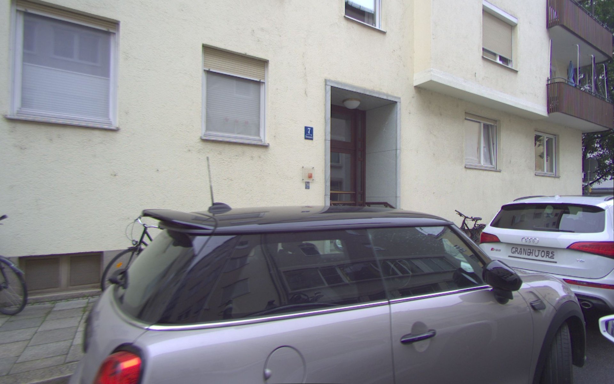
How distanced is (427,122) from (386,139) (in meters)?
1.42

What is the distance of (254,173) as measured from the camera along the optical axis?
5.68 m

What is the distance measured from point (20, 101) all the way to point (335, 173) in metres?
7.05

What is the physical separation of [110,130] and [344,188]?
5.96 metres

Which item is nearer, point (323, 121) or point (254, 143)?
point (254, 143)

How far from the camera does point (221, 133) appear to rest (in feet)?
17.9

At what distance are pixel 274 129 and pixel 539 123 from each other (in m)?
10.6

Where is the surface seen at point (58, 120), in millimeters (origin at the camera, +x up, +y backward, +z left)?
(954, -4242, 3383)

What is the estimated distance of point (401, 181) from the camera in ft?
25.0

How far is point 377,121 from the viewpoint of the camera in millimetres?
7883

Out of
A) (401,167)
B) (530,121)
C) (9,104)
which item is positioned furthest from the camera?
(530,121)

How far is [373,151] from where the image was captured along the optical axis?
7931 millimetres

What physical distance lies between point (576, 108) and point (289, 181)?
11.2 m

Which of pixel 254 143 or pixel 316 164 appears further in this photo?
pixel 316 164

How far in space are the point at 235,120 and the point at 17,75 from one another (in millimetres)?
2967

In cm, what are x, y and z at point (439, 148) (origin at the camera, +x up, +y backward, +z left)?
(119, -843, -349)

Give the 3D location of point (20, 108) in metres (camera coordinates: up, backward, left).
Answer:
(1.09, -4.14, 3.80)

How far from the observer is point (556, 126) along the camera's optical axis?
1208 cm

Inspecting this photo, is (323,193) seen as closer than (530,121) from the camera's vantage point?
Yes

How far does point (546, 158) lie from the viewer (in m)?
12.3

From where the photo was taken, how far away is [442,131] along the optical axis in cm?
850

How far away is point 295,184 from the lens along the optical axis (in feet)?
20.2

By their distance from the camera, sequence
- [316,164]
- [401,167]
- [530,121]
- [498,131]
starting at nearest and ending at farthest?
[316,164] → [401,167] → [498,131] → [530,121]
